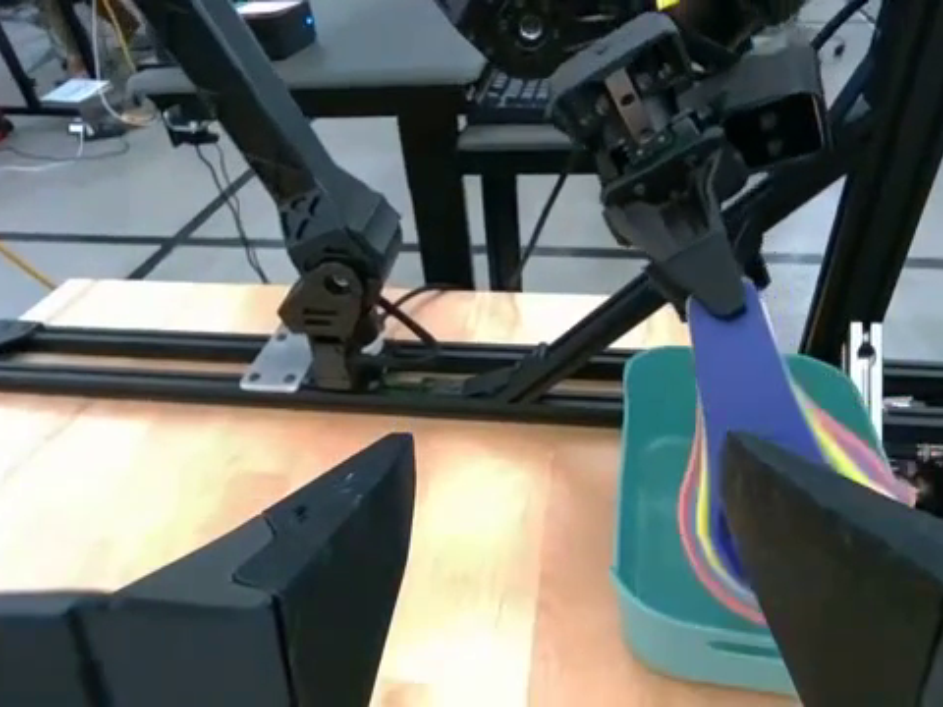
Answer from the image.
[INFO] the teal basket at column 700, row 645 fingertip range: 23.0 centimetres.
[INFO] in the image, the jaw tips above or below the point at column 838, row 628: Above.
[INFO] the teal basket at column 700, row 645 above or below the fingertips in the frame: Below.
